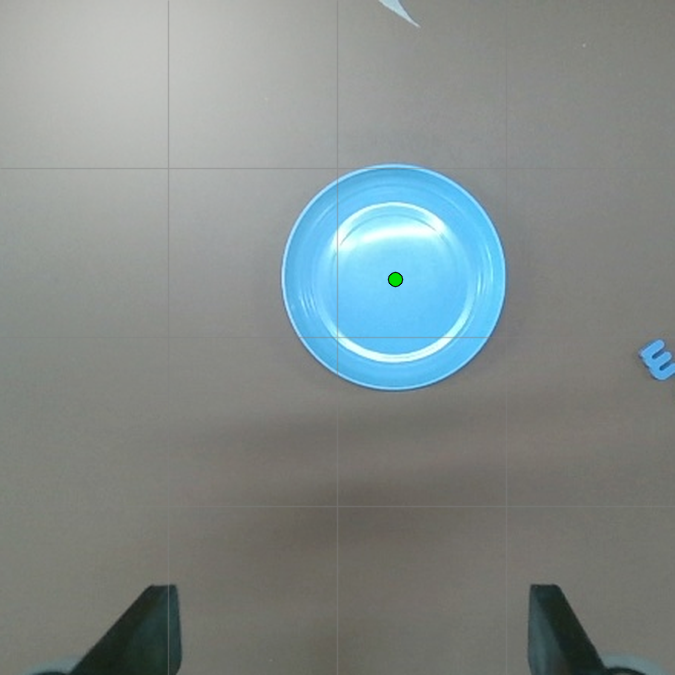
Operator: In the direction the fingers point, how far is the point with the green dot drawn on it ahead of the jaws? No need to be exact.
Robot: I'd say 39 cm.
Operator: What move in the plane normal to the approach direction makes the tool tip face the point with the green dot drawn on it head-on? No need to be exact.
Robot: That's 1 cm to the right and 11 cm up.
